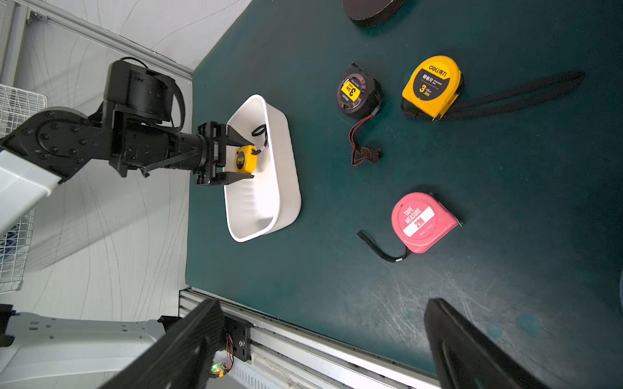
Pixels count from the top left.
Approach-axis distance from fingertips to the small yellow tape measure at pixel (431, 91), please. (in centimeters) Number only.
20.9
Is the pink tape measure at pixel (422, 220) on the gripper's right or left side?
right
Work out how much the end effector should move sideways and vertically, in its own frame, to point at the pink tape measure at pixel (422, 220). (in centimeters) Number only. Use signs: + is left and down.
-11.6, 4.9
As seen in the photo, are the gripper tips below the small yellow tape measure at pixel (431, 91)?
yes
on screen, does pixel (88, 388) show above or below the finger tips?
below
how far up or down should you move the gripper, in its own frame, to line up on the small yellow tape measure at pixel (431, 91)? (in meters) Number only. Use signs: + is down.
-0.071
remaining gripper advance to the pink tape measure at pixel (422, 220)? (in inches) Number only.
5.6
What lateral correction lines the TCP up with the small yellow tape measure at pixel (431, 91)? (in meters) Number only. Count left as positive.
-0.129
